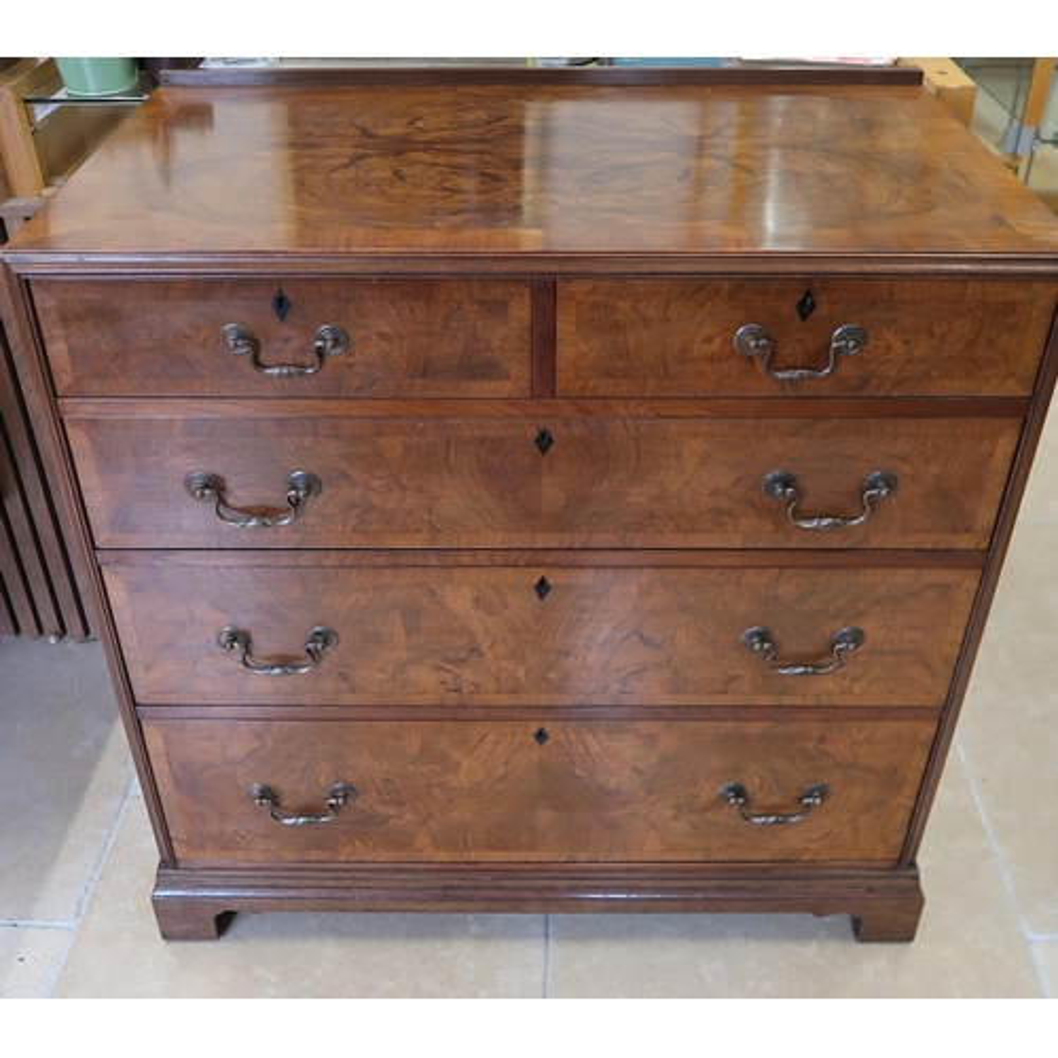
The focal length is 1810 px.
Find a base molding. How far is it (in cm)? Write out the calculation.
Location: (540, 889)
Edges: (153, 896), (921, 896)
Span in the image = 921 - 153 = 768 px
Real span ≈ 95.7 cm
Depth = focal length * real span / span in the image = 1810 * 95.7 / 768 = 225.5 cm
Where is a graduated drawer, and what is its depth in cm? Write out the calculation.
Location: (532, 485)
Edges: (83, 477), (997, 485)
Span in the image = sqrt((997 - 83)^2 + (485 - 477)^2) = 914 px
Real span ≈ 99.0 cm
Depth = focal length * real span / span in the image = 1810 * 99.0 / 914 = 196.1 cm
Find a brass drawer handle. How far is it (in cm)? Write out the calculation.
Location: (252, 521)
Edges: (185, 487), (316, 496)
Span in the image = sqrt((316 - 185)^2 + (496 - 487)^2) = 131 px
Real span ≈ 14.2 cm
Depth = focal length * real span / span in the image = 1810 * 14.2 / 131 = 196.2 cm
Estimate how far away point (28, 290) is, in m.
1.85
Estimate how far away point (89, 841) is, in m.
2.43
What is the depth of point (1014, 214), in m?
1.89
